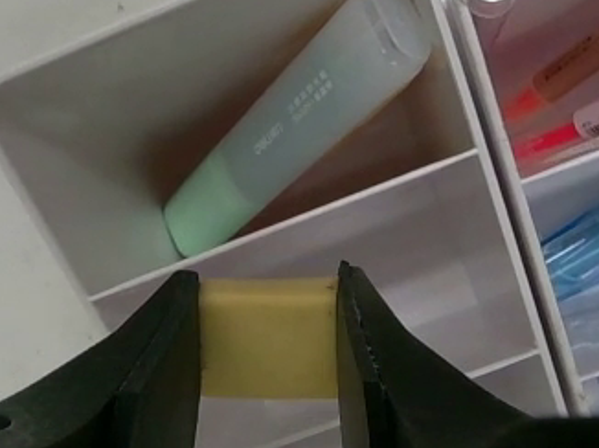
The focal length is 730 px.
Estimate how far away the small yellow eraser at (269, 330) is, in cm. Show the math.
Actual size ≈ 2.1 cm
Opposite edges: (269, 281), (269, 397)
Apparent size = 397 - 281 = 116 px
Distance = focal length × actual size / apparent size = 730 × 2.1 / 116 = 13.2 cm
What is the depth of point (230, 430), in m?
0.187
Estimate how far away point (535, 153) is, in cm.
22.4
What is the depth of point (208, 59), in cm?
17.1
